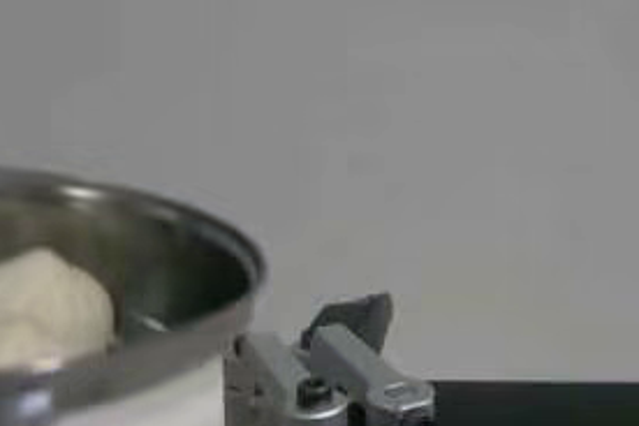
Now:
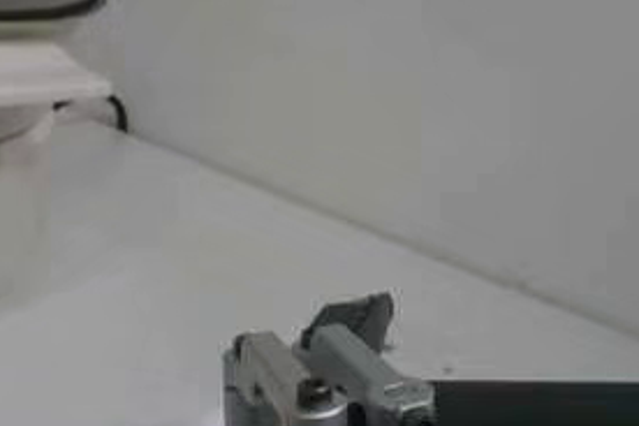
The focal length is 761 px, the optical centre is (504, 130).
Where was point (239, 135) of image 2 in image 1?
out of view
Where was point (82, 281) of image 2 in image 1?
out of view
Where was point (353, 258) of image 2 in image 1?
out of view
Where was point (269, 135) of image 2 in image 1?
out of view
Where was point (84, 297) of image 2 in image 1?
out of view
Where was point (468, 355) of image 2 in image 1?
out of view
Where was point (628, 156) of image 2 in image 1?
out of view
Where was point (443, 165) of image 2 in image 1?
out of view
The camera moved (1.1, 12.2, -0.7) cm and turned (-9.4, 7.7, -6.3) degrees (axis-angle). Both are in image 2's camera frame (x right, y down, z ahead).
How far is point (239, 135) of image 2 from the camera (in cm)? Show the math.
Same point in image 1: out of view, so can't triangulate
Depth by eye ≈ 61.1 cm
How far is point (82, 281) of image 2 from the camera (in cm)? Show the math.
Same point in image 1: out of view, so can't triangulate
Depth by eye ≈ 40.4 cm
